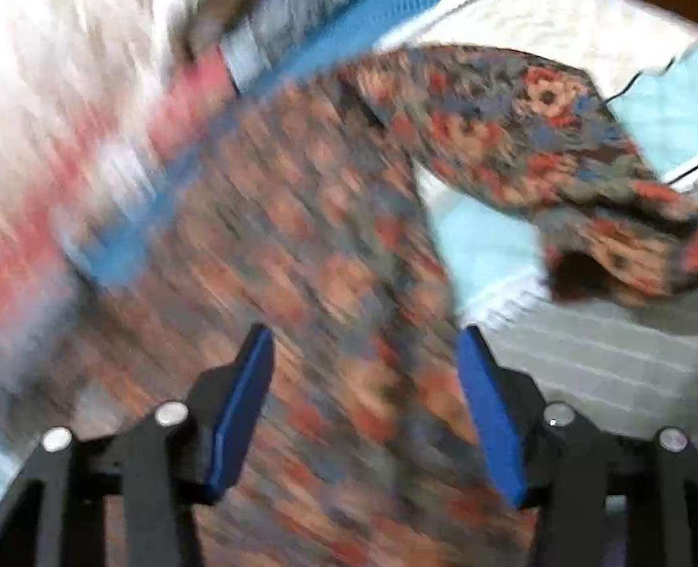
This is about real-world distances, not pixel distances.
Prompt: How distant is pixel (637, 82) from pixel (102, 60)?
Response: 1.565 m.

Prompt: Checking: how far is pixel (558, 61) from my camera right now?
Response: 0.235 m.

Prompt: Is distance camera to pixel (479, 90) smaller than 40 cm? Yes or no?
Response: Yes.

